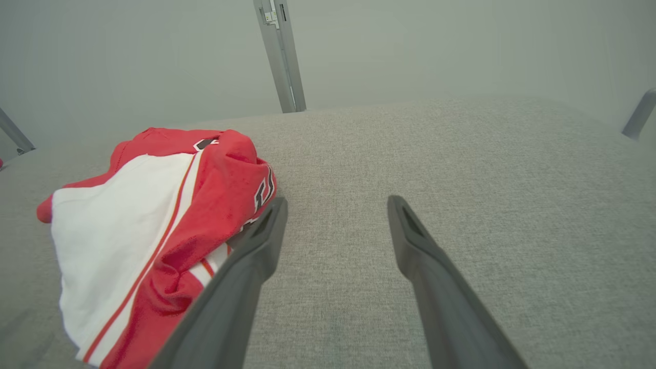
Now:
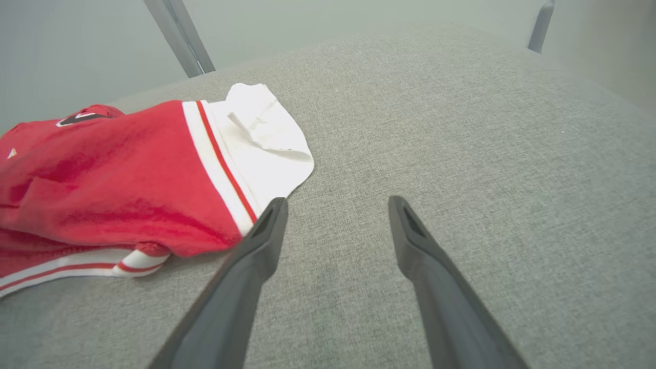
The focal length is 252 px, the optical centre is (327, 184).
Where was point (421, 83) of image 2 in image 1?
[540, 173]
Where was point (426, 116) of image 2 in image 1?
[549, 213]
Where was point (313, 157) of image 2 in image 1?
hidden
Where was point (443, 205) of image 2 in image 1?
[575, 325]
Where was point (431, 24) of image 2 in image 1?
[543, 105]
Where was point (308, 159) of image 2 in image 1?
hidden
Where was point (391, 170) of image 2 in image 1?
[516, 269]
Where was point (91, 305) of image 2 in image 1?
hidden
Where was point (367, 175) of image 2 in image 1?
[489, 268]
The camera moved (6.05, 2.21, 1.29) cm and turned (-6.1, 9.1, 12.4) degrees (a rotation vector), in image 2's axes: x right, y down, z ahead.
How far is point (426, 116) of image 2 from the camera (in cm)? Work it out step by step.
In image 1: (549, 213)
Lens distortion: too large to triangulate
Depth ≈ 20.6 cm
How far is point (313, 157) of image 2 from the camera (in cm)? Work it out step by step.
In image 1: hidden, so can't triangulate
Depth ≈ 18.8 cm
